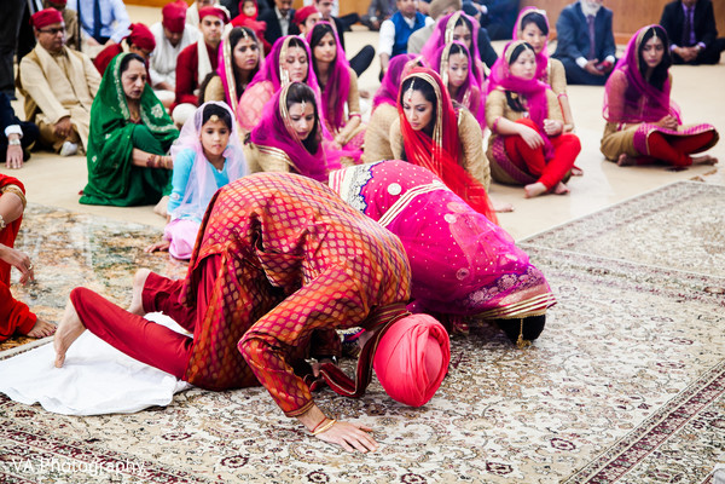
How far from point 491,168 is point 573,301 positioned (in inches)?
79.9

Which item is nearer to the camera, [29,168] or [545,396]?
[545,396]

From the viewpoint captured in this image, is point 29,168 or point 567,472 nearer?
point 567,472

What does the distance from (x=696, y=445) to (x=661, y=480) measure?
8.7 inches

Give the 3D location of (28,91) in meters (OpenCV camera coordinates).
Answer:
(-2.15, -0.97, 5.71)

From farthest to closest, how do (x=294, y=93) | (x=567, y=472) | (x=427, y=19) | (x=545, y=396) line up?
(x=427, y=19)
(x=294, y=93)
(x=545, y=396)
(x=567, y=472)

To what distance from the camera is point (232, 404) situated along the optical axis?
8.00 ft

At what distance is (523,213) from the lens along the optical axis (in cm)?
457

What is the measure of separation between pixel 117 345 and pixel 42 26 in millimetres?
3775

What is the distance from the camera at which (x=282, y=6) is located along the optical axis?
7758 millimetres

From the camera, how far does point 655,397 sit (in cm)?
251

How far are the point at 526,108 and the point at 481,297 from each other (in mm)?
2500

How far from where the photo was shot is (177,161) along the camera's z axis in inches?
152

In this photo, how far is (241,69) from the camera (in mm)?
5281

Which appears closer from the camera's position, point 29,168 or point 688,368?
point 688,368

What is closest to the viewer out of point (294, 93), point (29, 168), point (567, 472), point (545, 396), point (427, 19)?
point (567, 472)

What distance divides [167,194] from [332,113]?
4.49ft

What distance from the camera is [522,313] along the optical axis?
2809 mm

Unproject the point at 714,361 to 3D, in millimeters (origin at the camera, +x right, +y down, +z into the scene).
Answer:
(1092, 369, 2748)

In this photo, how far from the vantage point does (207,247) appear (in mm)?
2398

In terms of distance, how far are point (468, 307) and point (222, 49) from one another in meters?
3.00

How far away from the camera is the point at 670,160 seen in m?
5.49

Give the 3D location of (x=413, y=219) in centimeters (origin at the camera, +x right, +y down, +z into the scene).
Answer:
(16, -7, 284)
